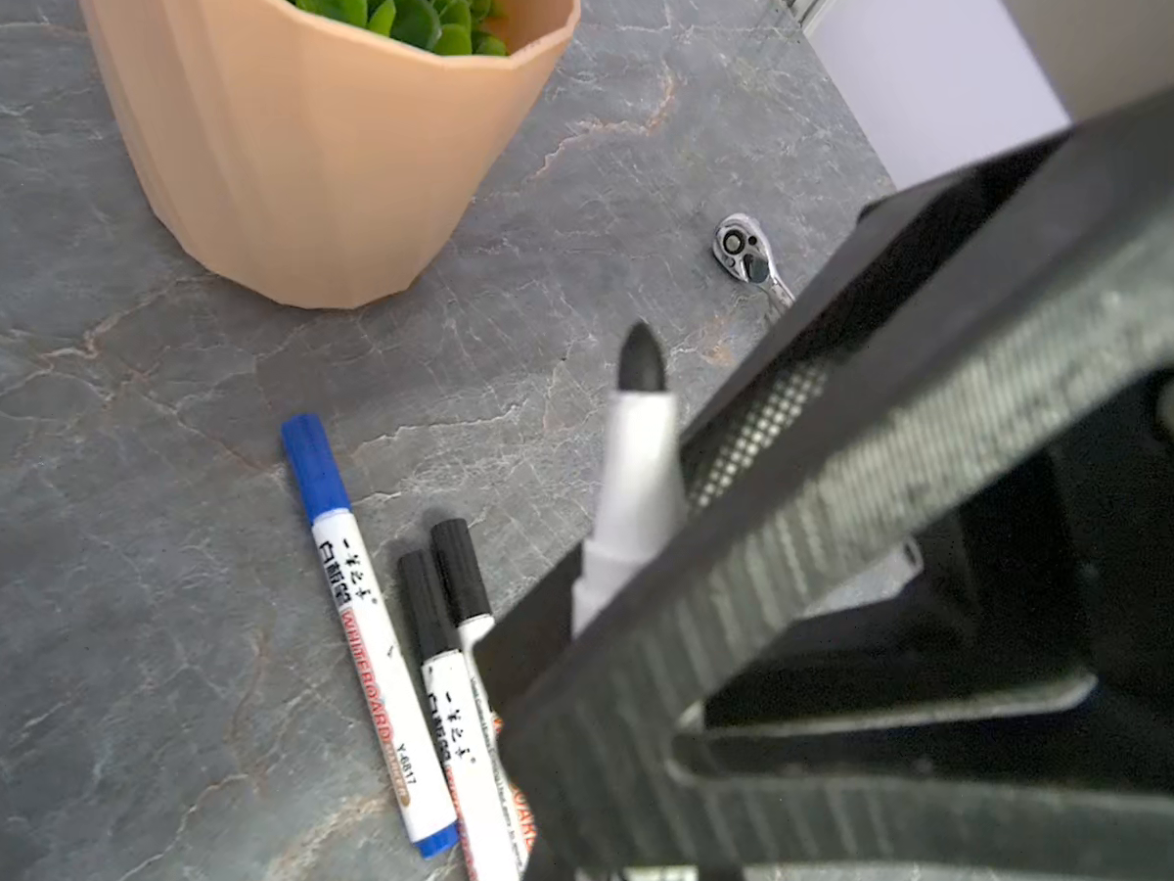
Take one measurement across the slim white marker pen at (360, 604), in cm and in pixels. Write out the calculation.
True size ≈ 13.8 cm
Opposite edges: (299, 415), (440, 851)
Size in pixels = sqrt((440 - 299)^2 + (851 - 415)^2) = 458 px
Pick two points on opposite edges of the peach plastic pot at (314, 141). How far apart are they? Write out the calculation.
True size ≈ 11.8 cm
Opposite edges: (112, 103), (532, 103)
Size in pixels = 532 - 112 = 420 px
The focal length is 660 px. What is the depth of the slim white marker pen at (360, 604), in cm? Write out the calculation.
Distance = focal length * true size / size in pixels = 660 * 13.8 / 458 = 19.9 cm
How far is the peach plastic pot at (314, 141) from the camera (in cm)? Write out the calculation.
Distance = focal length * true size / size in pixels = 660 * 11.8 / 420 = 18.5 cm
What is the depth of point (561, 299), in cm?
32.1
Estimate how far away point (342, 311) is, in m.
0.260
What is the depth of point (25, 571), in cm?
18.2
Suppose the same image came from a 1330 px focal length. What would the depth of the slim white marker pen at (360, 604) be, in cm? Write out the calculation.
Distance = focal length * true size / size in pixels = 1330 * 13.8 / 458 = 40.1 cm
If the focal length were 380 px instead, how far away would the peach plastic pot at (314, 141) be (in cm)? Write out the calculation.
Distance = focal length * true size / size in pixels = 380 * 11.8 / 420 = 10.7 cm
